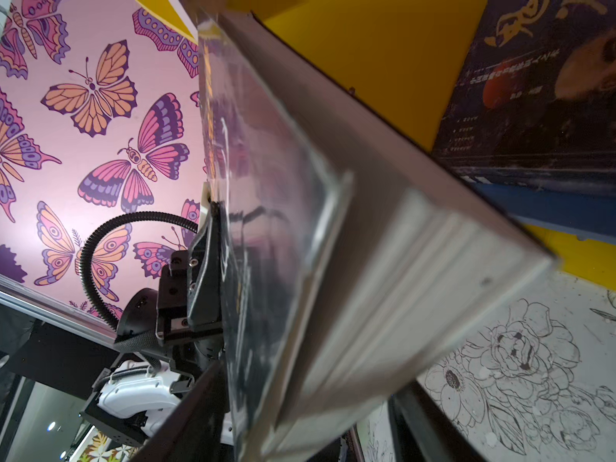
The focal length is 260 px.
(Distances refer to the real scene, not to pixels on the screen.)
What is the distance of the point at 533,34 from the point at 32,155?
0.897 metres

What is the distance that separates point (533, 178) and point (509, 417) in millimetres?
230

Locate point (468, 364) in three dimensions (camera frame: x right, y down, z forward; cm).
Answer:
(19.2, 15.0, 31.8)

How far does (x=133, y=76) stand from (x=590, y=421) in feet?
2.782

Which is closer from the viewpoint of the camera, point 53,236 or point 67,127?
point 67,127

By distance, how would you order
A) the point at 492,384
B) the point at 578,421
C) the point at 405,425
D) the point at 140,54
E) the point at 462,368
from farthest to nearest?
the point at 140,54, the point at 462,368, the point at 492,384, the point at 578,421, the point at 405,425

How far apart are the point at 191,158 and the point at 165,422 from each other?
2.086 ft

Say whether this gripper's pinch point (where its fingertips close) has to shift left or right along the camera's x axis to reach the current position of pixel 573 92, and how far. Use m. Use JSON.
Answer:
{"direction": "right", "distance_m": 0.150}

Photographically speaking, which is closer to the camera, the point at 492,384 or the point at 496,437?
the point at 496,437

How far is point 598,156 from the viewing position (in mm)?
123

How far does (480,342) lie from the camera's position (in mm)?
317

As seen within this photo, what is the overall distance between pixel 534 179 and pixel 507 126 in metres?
0.040

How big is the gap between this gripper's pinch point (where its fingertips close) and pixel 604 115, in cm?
18.0

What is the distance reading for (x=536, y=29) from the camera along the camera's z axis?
7.06 inches

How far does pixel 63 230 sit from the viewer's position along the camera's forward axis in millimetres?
630

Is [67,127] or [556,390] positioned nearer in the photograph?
[556,390]

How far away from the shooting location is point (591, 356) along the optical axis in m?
0.226

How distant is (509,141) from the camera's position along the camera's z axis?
0.570 feet

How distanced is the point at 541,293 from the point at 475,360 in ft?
0.329

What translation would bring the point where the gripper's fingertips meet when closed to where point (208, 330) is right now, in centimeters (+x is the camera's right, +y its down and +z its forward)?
(-7.5, 2.4, 10.7)

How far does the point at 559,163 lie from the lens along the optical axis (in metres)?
0.140

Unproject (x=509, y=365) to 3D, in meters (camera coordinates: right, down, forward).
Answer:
(0.210, 0.131, 0.278)

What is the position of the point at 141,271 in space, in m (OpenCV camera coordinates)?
(-0.432, 0.097, 0.667)

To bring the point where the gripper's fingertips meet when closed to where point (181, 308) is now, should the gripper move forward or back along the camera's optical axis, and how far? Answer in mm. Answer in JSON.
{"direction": "forward", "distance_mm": 109}

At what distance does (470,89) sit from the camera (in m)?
0.221

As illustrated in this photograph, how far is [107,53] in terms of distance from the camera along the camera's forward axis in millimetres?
553

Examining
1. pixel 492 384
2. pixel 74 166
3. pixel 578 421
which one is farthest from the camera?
pixel 74 166
